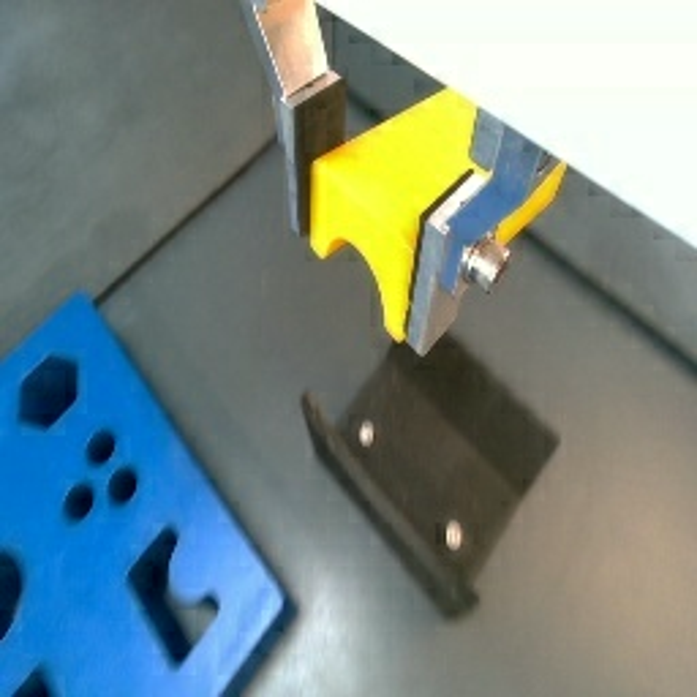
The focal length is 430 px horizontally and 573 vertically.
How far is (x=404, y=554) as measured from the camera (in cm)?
25.3

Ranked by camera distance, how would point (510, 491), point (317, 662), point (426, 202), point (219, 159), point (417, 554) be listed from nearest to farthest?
point (426, 202) < point (417, 554) < point (317, 662) < point (510, 491) < point (219, 159)

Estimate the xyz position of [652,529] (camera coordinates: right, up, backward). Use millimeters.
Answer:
(202, -87, -274)

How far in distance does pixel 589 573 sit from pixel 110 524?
0.29 m

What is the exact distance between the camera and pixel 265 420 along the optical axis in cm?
31.9

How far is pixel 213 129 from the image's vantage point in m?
0.39

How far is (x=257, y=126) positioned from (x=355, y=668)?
35.4 cm

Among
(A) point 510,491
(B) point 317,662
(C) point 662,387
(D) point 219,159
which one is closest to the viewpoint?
(B) point 317,662

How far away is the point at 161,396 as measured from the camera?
1.089 feet

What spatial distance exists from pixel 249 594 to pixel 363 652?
0.265 ft

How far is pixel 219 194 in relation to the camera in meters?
0.41

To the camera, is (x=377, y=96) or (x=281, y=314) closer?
(x=281, y=314)

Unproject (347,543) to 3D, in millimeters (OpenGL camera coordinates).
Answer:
(4, -96, -284)

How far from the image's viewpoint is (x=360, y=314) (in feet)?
1.14

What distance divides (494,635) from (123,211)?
1.216ft

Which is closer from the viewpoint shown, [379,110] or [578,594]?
[578,594]

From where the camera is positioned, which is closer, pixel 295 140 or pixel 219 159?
pixel 295 140

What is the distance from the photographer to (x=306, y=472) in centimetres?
30.3

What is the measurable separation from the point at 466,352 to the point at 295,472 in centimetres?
13.5

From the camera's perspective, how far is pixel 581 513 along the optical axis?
280 millimetres

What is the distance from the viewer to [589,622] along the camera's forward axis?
257 mm

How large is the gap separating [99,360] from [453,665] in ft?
0.89

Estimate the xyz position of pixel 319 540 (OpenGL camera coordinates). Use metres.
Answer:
(-0.014, -0.095, -0.286)
